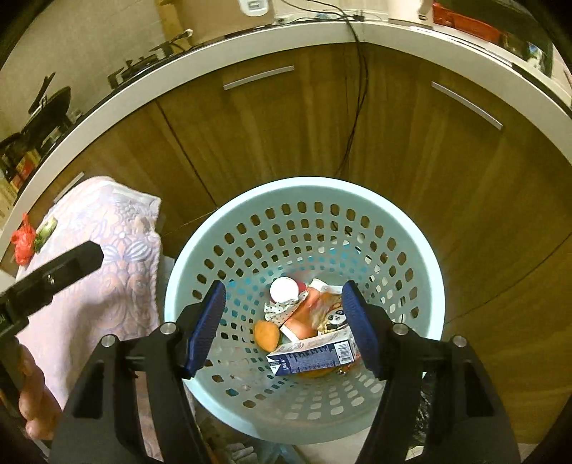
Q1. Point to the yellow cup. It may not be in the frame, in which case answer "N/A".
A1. N/A

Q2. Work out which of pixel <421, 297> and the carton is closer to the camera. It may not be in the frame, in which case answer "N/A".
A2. pixel <421, 297>

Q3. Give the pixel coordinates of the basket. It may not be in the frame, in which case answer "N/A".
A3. <422, 250>

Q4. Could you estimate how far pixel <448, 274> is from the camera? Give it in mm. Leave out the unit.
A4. 409

